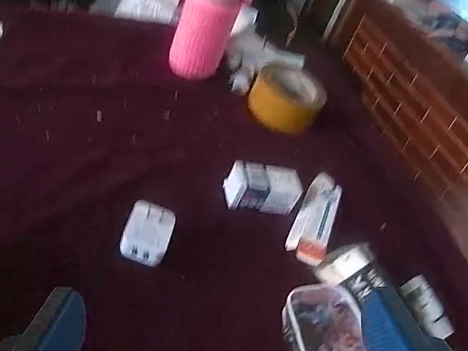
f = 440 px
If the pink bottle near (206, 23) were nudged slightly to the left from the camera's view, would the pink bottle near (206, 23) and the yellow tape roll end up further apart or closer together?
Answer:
further apart
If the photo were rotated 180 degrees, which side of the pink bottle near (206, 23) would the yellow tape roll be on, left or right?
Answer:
left
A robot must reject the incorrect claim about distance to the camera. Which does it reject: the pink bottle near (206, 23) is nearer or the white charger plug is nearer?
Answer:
the pink bottle is nearer
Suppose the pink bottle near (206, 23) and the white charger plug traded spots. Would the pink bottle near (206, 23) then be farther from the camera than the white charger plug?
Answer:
no
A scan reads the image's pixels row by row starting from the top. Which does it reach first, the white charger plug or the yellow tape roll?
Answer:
the yellow tape roll
